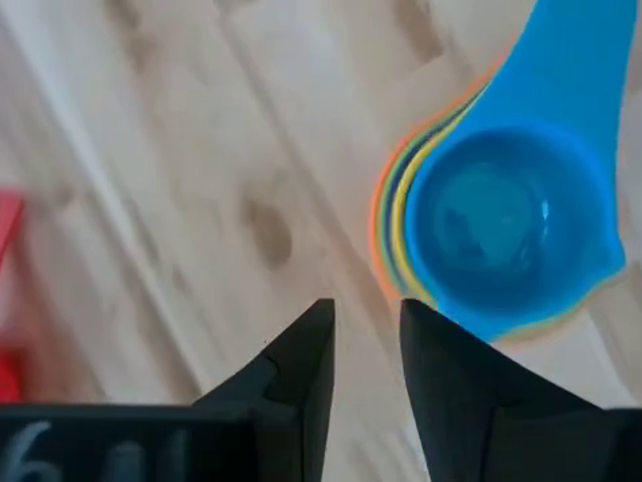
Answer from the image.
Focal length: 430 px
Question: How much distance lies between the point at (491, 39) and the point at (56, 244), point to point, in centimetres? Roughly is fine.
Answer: approx. 23 cm

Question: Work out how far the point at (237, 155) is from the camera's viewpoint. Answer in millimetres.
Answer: approx. 205 mm

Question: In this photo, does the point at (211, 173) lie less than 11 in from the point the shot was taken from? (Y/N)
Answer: Y

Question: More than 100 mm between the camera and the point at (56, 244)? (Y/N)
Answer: Y

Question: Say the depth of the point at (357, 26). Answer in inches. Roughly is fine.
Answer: approx. 8 in

